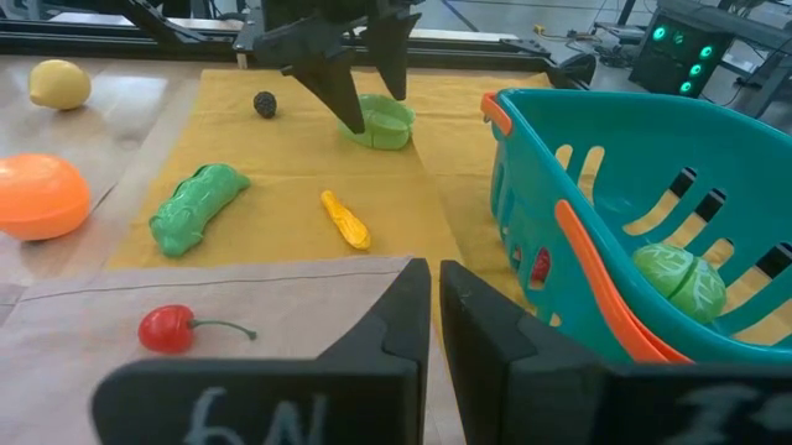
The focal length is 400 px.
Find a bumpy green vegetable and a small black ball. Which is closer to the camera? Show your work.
Bumpy green vegetable: pixel (210, 189), depth ≈ 27.7 cm
Small black ball: pixel (265, 104), depth ≈ 39.9 cm
Depths: 27.7 < 39.9
Answer: bumpy green vegetable
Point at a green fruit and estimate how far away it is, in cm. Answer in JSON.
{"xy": [681, 273], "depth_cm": 22.9}
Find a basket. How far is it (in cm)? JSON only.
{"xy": [666, 135], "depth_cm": 29.0}
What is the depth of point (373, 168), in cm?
34.9
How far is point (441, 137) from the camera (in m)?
0.40
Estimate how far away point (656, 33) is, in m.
2.89
